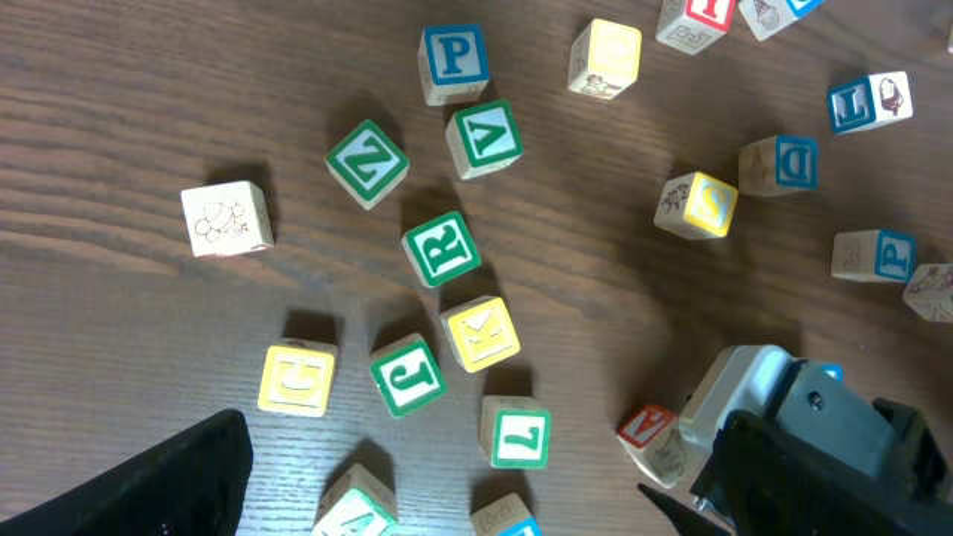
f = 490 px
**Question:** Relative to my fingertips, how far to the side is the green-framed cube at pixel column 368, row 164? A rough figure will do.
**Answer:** left: 5 centimetres

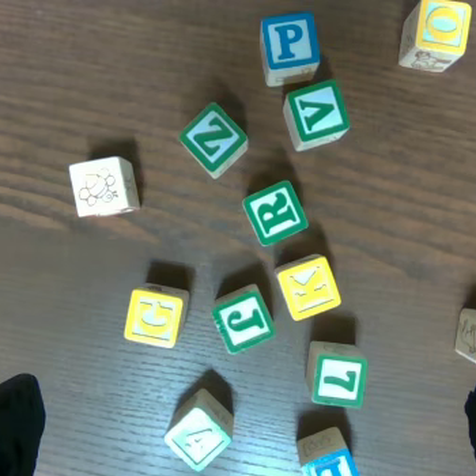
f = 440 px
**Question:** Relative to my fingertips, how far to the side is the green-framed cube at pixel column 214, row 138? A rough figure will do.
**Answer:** left: 2 centimetres

